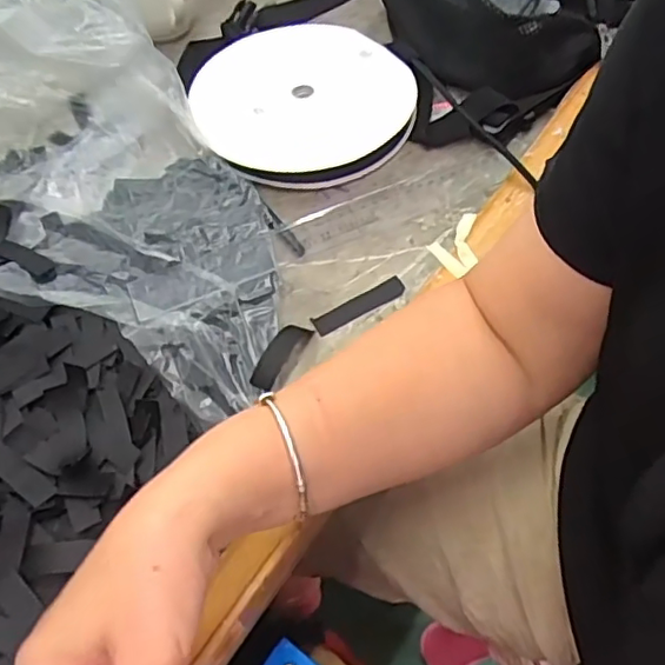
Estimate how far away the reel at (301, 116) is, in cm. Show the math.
Edges: (188, 106), (417, 106)
Real size ≈ 19.9 cm
Size in pixels = 417 - 188 = 229 px
Focal length ≈ 660 px
Depth = focal length · real size / size in pixels = 660 · 19.9 / 229 = 57.4 cm
